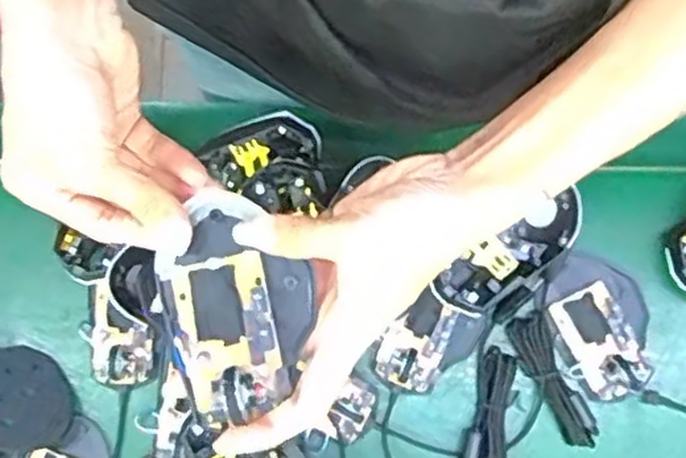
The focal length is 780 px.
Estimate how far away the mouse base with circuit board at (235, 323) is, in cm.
37.5
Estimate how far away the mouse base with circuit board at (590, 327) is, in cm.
58.0
